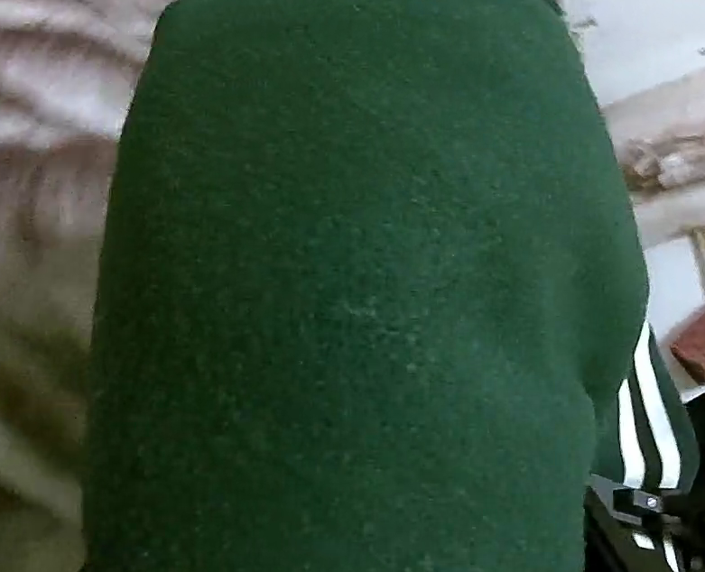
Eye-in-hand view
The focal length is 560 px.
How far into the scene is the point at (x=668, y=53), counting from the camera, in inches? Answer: Roughly 64.7 inches from the viewpoint.
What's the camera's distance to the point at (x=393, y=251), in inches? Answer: Estimated at 2.7 inches.
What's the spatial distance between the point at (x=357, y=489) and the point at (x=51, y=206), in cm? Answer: 19.7 centimetres
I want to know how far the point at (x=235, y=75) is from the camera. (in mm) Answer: Its depth is about 76 millimetres.
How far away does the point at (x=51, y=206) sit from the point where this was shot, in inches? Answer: About 8.0 inches.
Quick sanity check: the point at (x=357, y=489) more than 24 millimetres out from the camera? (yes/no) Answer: yes
